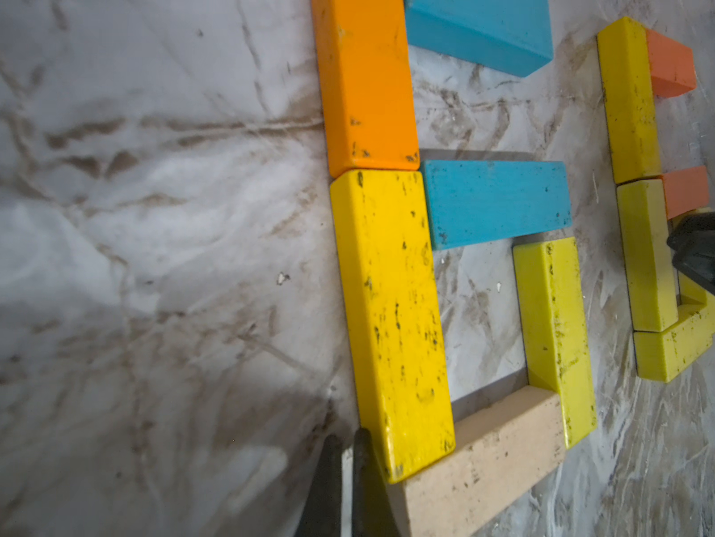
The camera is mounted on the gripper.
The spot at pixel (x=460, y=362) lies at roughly 13 cm from the camera.
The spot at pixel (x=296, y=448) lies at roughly 9 cm from the camera.
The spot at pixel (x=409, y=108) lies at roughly 10 cm from the camera.
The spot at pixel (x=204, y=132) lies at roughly 8 cm from the camera.
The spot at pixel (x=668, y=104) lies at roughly 27 cm from the camera.
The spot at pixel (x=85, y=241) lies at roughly 7 cm from the camera.
